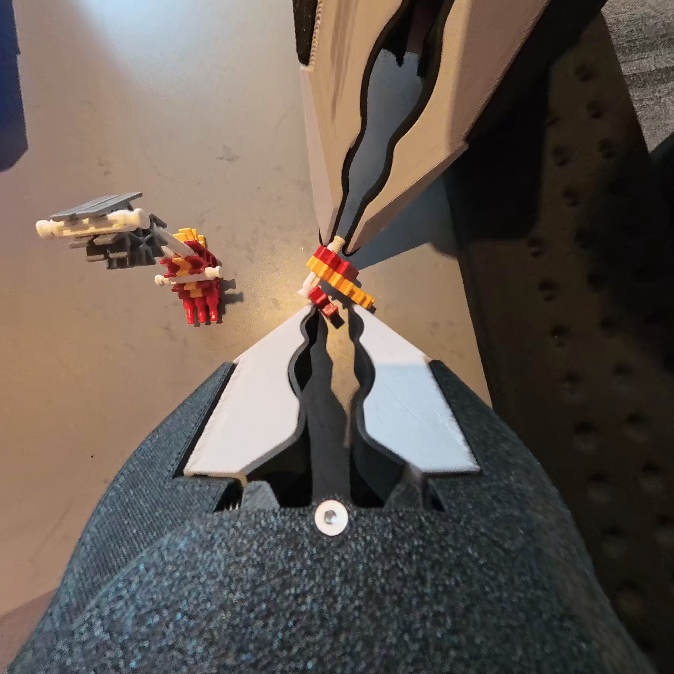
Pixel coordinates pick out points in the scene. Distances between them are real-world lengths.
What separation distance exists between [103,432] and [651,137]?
1512 mm

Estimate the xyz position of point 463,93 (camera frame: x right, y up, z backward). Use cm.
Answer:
(4.1, 7.9, -9.2)

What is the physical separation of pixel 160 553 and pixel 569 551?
7.1cm

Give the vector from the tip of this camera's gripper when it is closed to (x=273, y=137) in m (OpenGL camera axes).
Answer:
(-0.037, 0.102, -0.015)

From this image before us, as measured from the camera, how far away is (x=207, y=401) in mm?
80

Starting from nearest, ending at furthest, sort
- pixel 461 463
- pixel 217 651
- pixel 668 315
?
pixel 217 651 < pixel 461 463 < pixel 668 315

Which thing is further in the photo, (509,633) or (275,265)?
(275,265)

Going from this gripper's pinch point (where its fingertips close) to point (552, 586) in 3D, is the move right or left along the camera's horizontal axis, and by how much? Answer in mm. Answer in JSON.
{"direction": "right", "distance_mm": 35}

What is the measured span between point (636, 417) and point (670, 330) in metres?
0.044

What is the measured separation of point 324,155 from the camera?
0.107 metres

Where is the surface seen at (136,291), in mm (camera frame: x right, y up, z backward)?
(-114, 26, -161)

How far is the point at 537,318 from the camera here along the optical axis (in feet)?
0.431

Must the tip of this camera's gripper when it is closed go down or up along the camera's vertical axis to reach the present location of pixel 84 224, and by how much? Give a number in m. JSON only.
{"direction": "up", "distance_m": 0.020}

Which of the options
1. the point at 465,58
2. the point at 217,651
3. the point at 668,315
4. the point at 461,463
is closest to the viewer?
the point at 217,651

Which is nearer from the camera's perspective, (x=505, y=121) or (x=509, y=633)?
(x=509, y=633)

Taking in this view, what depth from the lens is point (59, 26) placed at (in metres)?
0.178

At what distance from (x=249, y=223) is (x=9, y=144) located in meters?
0.157

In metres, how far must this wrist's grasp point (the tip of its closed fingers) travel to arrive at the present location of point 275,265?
0.043

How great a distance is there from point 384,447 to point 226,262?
5.40 inches

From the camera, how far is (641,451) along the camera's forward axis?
123 mm

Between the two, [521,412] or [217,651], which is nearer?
[217,651]

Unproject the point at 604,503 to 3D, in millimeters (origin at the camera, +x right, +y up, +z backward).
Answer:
(115, -72, -122)

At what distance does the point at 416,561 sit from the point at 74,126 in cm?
26.8

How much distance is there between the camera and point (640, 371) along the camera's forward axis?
0.417ft

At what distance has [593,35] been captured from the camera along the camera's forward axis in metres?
0.146

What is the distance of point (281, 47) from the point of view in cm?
17.2

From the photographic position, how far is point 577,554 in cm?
5.0
